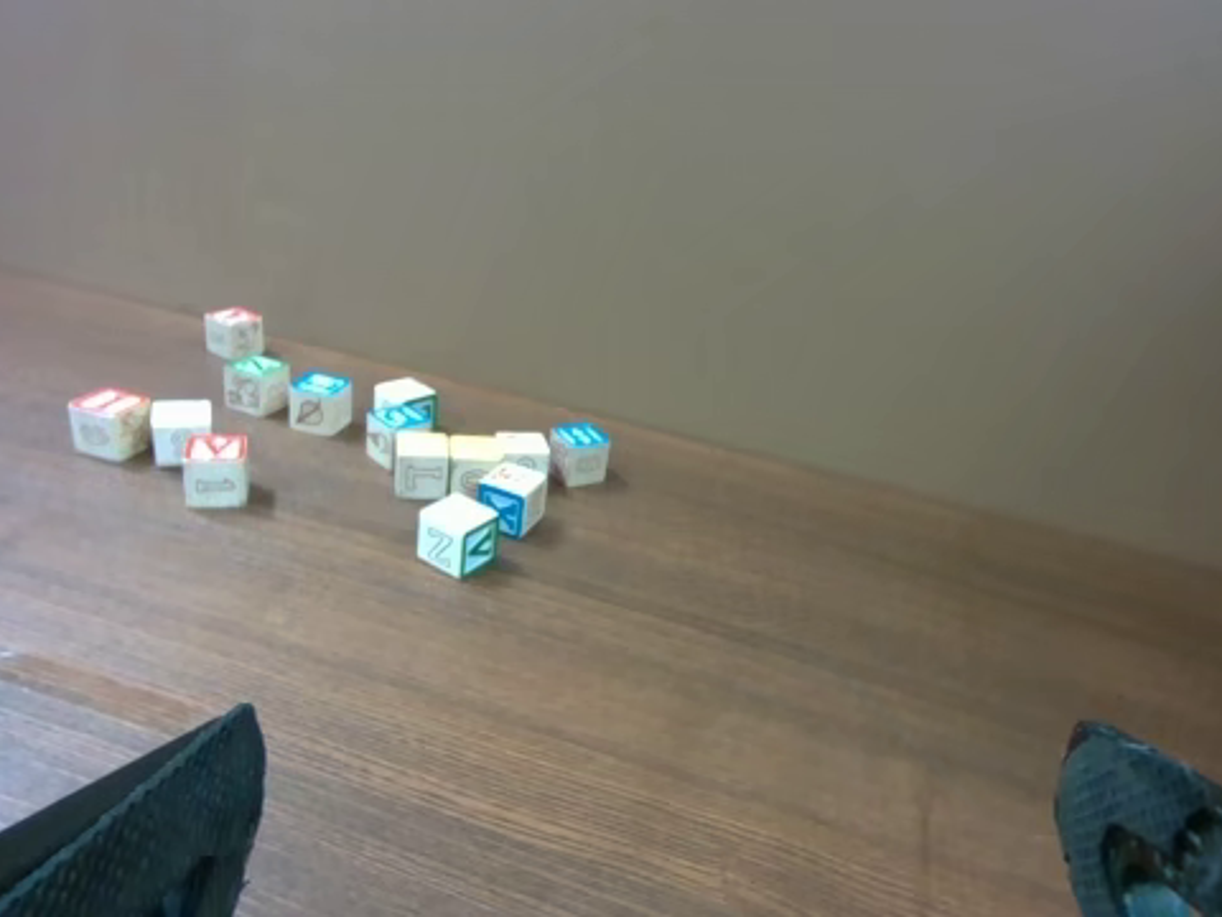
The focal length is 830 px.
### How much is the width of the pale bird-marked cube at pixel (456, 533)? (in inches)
approx. 1.6 in

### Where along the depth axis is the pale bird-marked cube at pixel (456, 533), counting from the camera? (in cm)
approx. 42.0 cm

